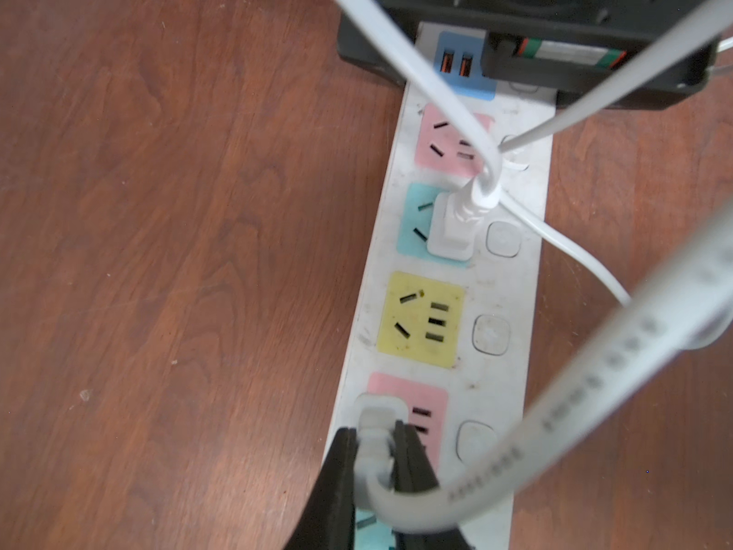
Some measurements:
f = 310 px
(1) i need the depth for the point at (x=249, y=448)
Solution: about 15.3 centimetres
(2) Depth reading at the point at (x=644, y=215)?
Solution: about 17.0 centimetres
(3) depth from camera for the point at (x=330, y=371)
Solution: about 15.9 centimetres
(4) Where along the depth axis is the point at (x=455, y=80), counting from the camera?
Solution: about 15.3 centimetres
(5) From where the camera stands, is the point at (x=289, y=58) or the point at (x=488, y=367) closer?
Solution: the point at (x=488, y=367)
